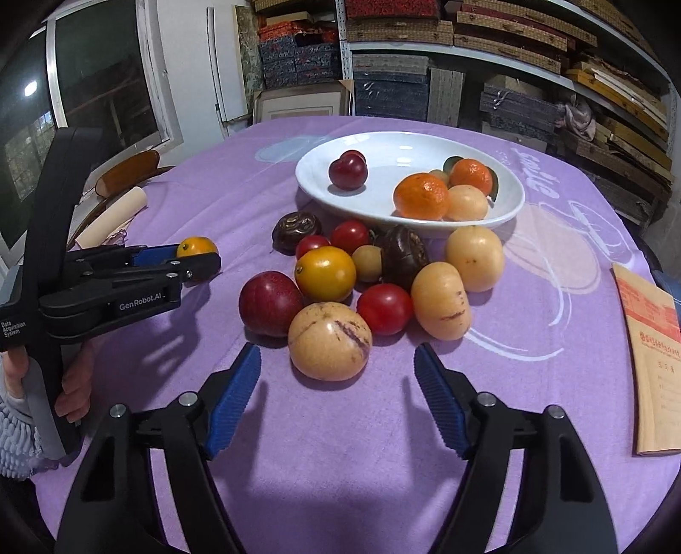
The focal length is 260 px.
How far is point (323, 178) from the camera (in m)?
0.291
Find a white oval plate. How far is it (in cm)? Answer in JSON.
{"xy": [393, 154], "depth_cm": 33.8}
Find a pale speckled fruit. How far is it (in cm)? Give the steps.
Location: (330, 337)
Edges: (288, 341), (372, 341)
Span in the image = 372 - 288 = 84 px
Real span ≈ 4.3 cm
Distance from the camera = focal length · real span / span in the image = 260 · 4.3 / 84 = 13.3 cm
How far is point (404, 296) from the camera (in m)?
0.145
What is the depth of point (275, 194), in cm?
29.7
